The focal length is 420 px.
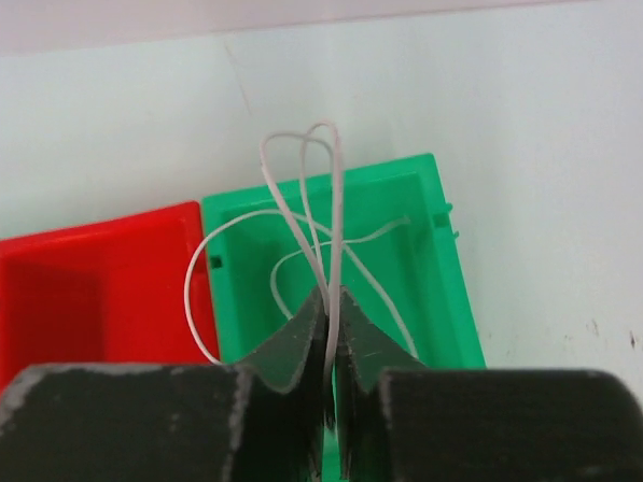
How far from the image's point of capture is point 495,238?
0.274m

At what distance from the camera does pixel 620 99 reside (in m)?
0.284

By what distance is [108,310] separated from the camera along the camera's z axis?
28.9cm

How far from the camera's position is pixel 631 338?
0.252m

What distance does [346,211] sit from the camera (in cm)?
23.2

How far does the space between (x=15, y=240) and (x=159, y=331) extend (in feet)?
0.332

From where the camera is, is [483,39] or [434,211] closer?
[434,211]

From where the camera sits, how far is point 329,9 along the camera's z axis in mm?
306

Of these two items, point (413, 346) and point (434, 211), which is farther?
point (413, 346)

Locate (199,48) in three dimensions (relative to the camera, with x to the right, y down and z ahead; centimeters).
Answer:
(-9.6, -15.2, 33.2)

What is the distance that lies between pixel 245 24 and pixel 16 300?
0.798 ft

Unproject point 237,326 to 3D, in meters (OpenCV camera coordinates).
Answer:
(-0.041, 0.041, 0.202)

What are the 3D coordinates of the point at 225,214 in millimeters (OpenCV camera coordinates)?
(-49, -14, 215)

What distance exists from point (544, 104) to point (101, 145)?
12.92 inches

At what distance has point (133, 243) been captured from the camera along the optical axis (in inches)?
9.27

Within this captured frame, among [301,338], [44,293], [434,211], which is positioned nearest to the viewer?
[301,338]

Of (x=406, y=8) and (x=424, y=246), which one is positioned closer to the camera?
(x=424, y=246)

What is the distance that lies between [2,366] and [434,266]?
0.223 metres

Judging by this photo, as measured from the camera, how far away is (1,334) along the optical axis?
0.216 meters

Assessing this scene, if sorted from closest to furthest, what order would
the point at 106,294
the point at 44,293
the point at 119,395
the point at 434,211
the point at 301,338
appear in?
1. the point at 119,395
2. the point at 301,338
3. the point at 434,211
4. the point at 44,293
5. the point at 106,294

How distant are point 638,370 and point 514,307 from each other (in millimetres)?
81

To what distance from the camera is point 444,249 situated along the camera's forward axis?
19.8cm

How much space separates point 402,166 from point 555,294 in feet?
0.462
